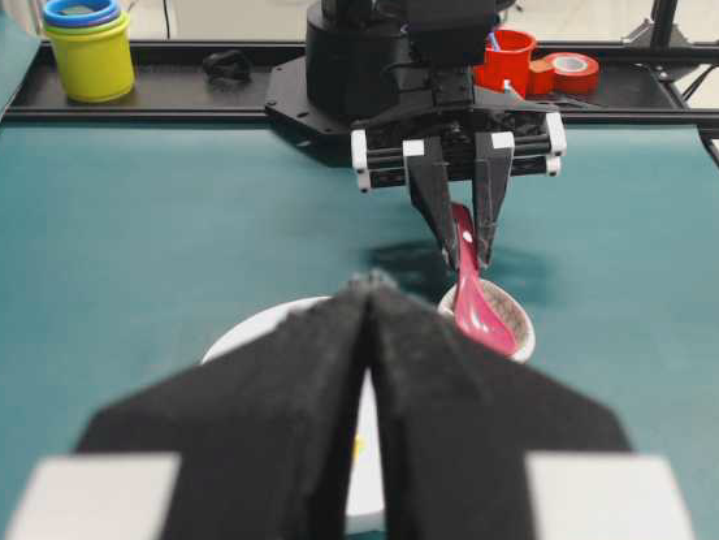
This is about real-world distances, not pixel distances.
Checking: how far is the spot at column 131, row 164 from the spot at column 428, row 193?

30.5 cm

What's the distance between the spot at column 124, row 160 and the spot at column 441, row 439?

68.2 cm

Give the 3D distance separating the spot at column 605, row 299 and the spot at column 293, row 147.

30.8 cm

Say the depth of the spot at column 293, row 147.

72.9 cm

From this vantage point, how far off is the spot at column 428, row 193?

51.3 cm

